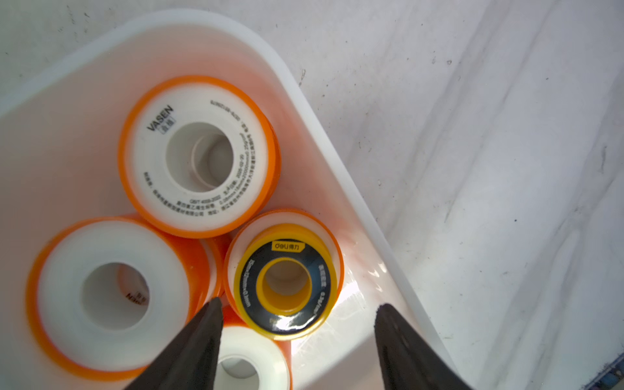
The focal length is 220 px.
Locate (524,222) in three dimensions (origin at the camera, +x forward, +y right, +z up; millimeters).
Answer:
(170, 169, -22)

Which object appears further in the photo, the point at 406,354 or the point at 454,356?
the point at 454,356

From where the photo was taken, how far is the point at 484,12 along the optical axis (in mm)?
163

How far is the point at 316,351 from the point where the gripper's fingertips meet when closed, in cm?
8.9

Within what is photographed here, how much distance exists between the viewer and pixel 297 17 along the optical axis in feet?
0.508

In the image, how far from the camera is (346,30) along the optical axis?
6.19 inches

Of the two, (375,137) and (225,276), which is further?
(375,137)

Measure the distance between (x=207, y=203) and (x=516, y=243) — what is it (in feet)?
0.730

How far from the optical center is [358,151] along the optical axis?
0.527 ft

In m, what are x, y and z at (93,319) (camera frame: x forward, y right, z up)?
(0.102, -0.100, -0.056)

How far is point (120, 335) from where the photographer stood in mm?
103

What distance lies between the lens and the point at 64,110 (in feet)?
0.319

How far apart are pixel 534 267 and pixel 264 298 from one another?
0.209 metres

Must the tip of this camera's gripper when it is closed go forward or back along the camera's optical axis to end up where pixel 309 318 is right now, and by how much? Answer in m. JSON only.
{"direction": "forward", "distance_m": 0.022}

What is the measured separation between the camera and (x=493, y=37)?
0.538 ft

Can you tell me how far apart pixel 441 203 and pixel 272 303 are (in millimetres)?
138

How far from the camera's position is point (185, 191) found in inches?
4.00

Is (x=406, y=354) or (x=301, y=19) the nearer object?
(x=406, y=354)

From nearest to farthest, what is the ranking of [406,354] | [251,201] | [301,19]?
[406,354] < [251,201] < [301,19]

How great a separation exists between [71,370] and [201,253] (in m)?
0.072

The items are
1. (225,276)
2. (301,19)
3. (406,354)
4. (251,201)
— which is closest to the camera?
(406,354)

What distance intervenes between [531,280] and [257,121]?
0.232 meters

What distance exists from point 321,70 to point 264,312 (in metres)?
0.151

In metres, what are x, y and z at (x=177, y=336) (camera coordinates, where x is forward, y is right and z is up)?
(0.072, -0.042, -0.044)

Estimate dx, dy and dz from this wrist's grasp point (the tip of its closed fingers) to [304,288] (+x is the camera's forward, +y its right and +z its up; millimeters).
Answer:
(28, -2, -1)

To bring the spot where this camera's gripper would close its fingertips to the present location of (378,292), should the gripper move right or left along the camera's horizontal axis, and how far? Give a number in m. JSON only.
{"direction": "right", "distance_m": 0.052}

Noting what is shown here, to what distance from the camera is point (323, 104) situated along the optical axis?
0.158 metres
